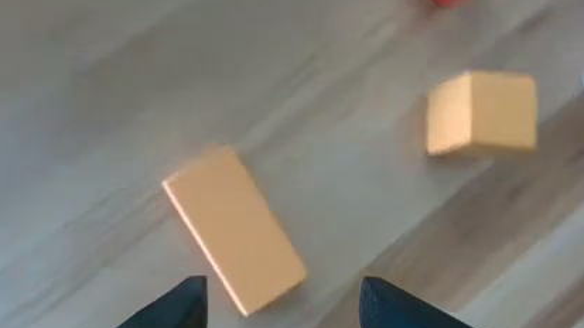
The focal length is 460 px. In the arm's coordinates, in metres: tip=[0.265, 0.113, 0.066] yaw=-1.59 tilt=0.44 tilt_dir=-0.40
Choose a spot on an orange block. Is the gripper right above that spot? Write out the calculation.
Orange block: at (234, 228)
Going straight down, the gripper lands at: (246, 280)
Error right in the image ~ -0.005 m
Error up in the image ~ 0.020 m
Image right, in the arm's axes = (cos(yaw), sin(yaw)) = (cos(-1.59), sin(-1.59)) = (-0.019, -1.000)
Image up, in the arm's axes = (-sin(yaw), cos(yaw)) = (1.000, -0.019)
Move = error right * image right + error up * image up = -0.005 * (-0.019, -1.000) + 0.020 * (1.000, -0.019) = (0.020, 0.005) m
Goal = tip + move = (0.265, 0.113) + (0.020, 0.005) = (0.285, 0.118) m
Length of the move = sqrt(0.020**2 + 0.005**2) = 0.021 m
Lined up (within 0.02 m)? 0.021 >= 0.02, so no
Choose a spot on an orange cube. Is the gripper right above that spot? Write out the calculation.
Orange cube: at (478, 112)
Going straight down, the gripper lands at: (246, 280)
Error right in the image ~ 0.091 m
Error up in the image ~ 0.066 m
Image right, in the arm's axes = (cos(yaw), sin(yaw)) = (cos(-1.59), sin(-1.59)) = (-0.019, -1.000)
Image up, in the arm's axes = (-sin(yaw), cos(yaw)) = (1.000, -0.019)
Move = error right * image right + error up * image up = 0.091 * (-0.019, -1.000) + 0.066 * (1.000, -0.019) = (0.064, -0.092) m
Goal = tip + move = (0.265, 0.113) + (0.064, -0.092) = (0.329, 0.021) m
Length of the move = sqrt(0.064**2 + (-0.092)**2) = 0.112 m
Lined up (within 0.02 m)? 0.112 >= 0.02, so no
